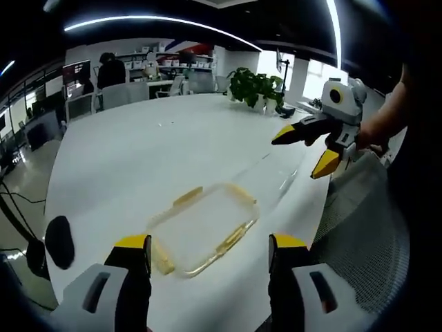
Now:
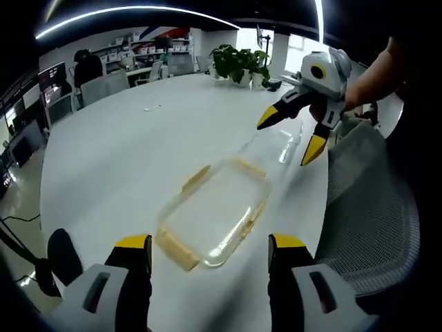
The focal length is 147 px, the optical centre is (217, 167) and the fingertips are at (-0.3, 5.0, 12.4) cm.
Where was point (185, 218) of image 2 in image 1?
[171, 229]
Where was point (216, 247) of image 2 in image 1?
[193, 259]
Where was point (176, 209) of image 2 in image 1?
[165, 222]
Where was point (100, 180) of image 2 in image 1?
[106, 182]
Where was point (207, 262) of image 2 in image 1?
[182, 270]
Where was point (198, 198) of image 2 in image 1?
[187, 214]
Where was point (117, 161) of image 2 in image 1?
[125, 168]
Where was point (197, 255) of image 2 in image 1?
[174, 262]
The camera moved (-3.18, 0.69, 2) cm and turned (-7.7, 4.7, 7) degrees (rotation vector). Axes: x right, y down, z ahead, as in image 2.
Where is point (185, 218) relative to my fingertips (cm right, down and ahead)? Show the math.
In image 1: (171, 229)
Lens distortion: too large to triangulate
Depth ≈ 18.8 cm
Right of the camera ≈ -4.3 cm
Down from the camera ≈ 6.9 cm
From the fingertips = (right, down, depth) − fingertips = (-4.3, 6.9, 18.8) − (-0.3, 5.0, 12.4) = (-4.0, 1.9, 6.4) cm
Between the fingers? no
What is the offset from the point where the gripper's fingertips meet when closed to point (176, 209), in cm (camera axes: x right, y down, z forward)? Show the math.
In image 1: (165, 222)
Lens distortion: too large to triangulate
Depth ≈ 19.7 cm
Right of the camera ≈ -5.8 cm
Down from the camera ≈ 6.0 cm
From the fingertips = (right, down, depth) − fingertips = (-5.8, 6.0, 19.7) − (-0.3, 5.0, 12.4) = (-5.5, 1.0, 7.3) cm
Between the fingers? no
